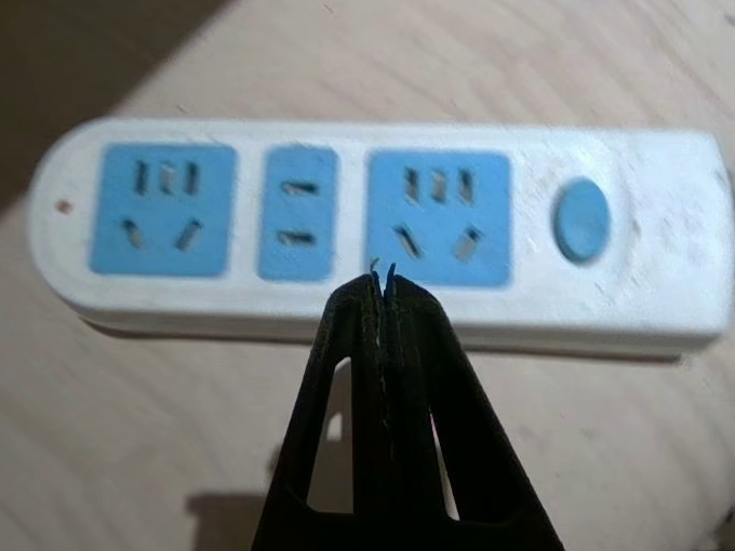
If the box drawn around the round blue button seen at (579, 210) is expanded until it covers the power strip too, which vertical edge of the box stays where it was, the left or right one?

right

If a vertical crop line were drawn between the power strip and the round blue button seen at (579, 210), which side, left or right, should you keep to retain the round blue button seen at (579, 210)?

right

